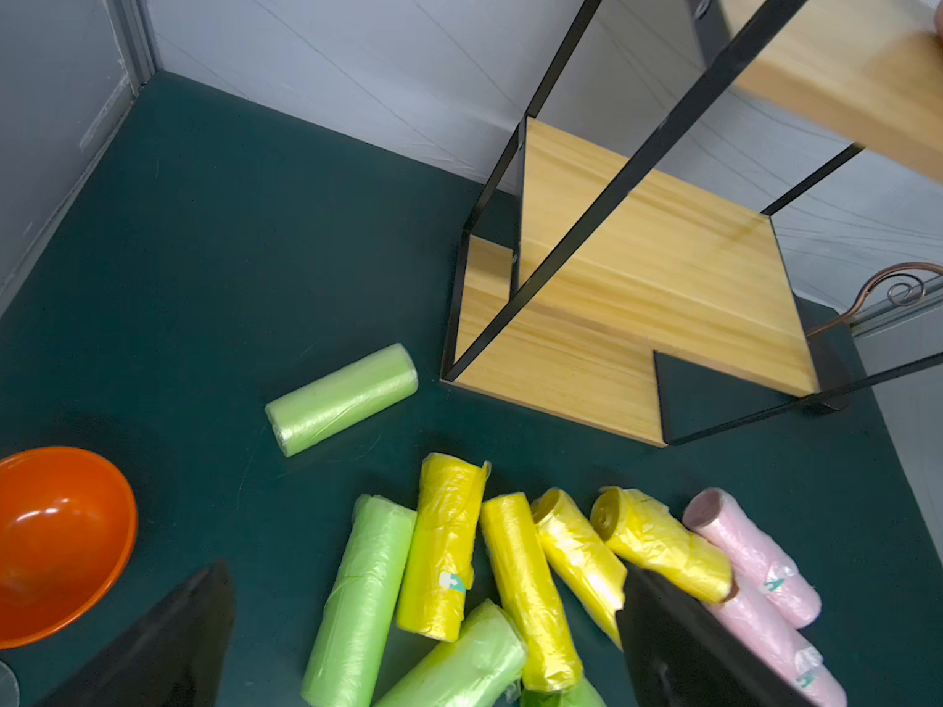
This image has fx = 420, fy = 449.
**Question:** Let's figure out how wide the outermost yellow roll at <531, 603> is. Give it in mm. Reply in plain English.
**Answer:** 45 mm, roughly.

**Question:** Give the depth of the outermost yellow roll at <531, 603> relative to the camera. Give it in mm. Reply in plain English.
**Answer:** Approximately 339 mm.

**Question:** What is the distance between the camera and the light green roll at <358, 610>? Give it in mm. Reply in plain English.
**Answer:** Roughly 311 mm from the viewpoint.

